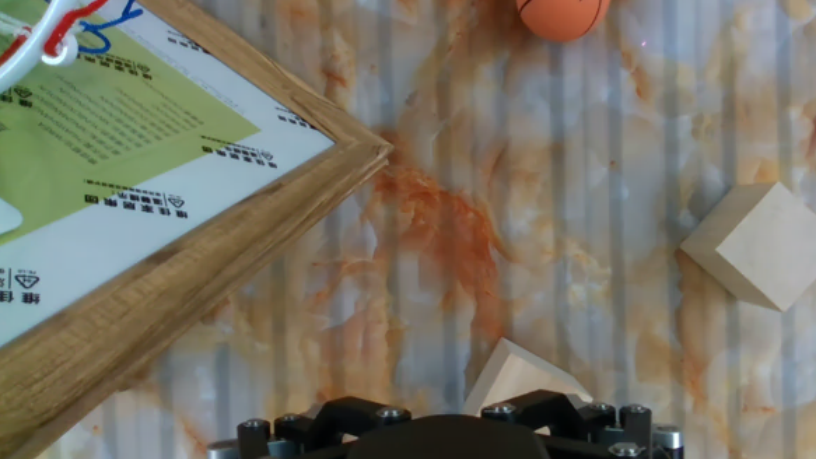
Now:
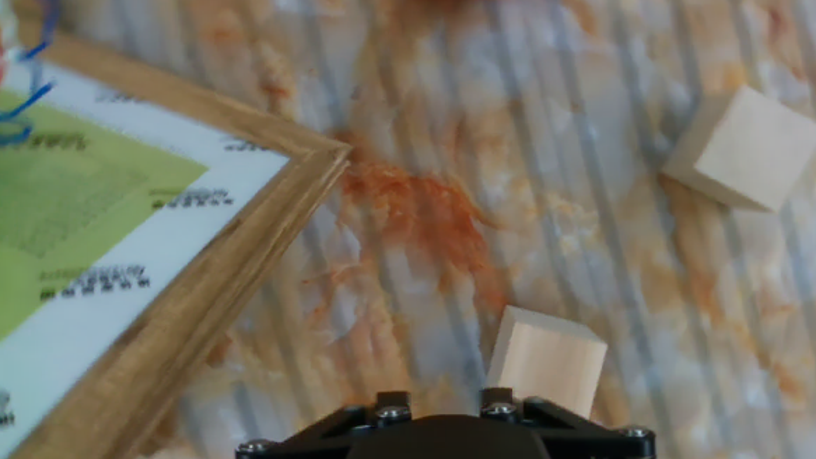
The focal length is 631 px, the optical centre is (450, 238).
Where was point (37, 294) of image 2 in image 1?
[81, 196]
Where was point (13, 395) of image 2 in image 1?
[42, 276]
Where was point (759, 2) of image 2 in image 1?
[806, 110]
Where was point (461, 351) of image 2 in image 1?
[446, 371]
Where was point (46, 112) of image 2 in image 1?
[123, 38]
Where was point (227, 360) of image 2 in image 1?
[219, 320]
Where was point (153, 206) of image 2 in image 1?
[203, 149]
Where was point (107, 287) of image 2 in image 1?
[147, 208]
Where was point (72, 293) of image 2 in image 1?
[114, 204]
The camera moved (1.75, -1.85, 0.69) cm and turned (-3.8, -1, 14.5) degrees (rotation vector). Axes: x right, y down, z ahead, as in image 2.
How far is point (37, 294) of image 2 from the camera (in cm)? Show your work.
Same point in image 1: (81, 196)
Lens distortion: small
Without the rotation = (81, 196) rotated by (3.8, 1, -14.5) degrees = (91, 247)
Parallax in x = 91 − 37 = 54 px
Pixels from centre = 91 − 450 = -359 px
Depth = (focal length × move right − pixels from centre × move ahead) ÷ parallax = (631 × 1.75 − (-359) × 0.69) ÷ 54 = (1104.25 − (-247.71)) ÷ 54 = 1351.96 ÷ 54 = 25.0 cm
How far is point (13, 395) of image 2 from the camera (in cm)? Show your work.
Same point in image 1: (42, 276)
Lens distortion: small
Without the rotation = (42, 276) rotated by (3.8, 1, -14.5) degrees = (77, 332)
Parallax in x = 77 − 13 = 64 px
Pixels from centre = 77 − 450 = -373 px
Depth = (focal length × move right − pixels from centre × move ahead) ÷ parallax = (631 × 1.75 − (-373) × 0.69) ÷ 64 = (1104.25 − (-257.37)) ÷ 64 = 1361.62 ÷ 64 = 21.3 cm
